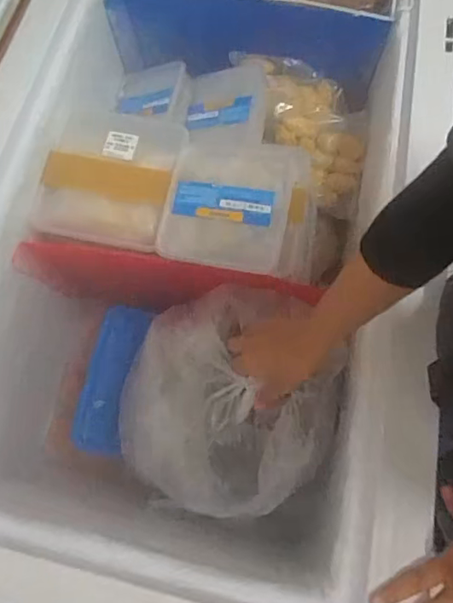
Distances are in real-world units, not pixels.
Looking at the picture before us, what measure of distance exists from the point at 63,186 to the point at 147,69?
0.31m

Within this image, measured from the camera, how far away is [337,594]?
1.908ft

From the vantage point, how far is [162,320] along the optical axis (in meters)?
0.78

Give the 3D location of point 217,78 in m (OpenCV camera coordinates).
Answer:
(-0.015, -0.407, 0.887)

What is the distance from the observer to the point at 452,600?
21.18 inches

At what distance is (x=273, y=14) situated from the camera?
805 mm

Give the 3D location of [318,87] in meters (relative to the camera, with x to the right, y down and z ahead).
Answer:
(0.173, -0.406, 0.921)

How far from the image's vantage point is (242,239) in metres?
0.70

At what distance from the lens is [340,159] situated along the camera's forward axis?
2.900 feet

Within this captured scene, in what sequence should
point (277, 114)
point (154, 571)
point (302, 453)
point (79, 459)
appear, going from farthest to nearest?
point (79, 459) → point (277, 114) → point (302, 453) → point (154, 571)

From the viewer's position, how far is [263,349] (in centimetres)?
60.3

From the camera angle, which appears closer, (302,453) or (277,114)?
(302,453)

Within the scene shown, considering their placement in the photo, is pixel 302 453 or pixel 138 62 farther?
pixel 138 62

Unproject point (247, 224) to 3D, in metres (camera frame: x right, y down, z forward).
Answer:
(0.030, -0.113, 0.703)

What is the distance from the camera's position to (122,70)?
90.5 cm

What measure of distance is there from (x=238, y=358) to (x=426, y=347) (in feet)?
0.76

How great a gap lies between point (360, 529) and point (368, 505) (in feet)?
0.08

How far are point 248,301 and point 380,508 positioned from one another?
28.8cm

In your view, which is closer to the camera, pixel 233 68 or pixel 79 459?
pixel 233 68

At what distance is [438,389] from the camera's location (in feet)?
1.70

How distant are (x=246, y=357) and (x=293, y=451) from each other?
4.86 inches

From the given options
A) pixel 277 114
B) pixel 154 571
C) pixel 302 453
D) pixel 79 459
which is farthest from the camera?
pixel 79 459

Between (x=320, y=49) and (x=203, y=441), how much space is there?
25.58 inches
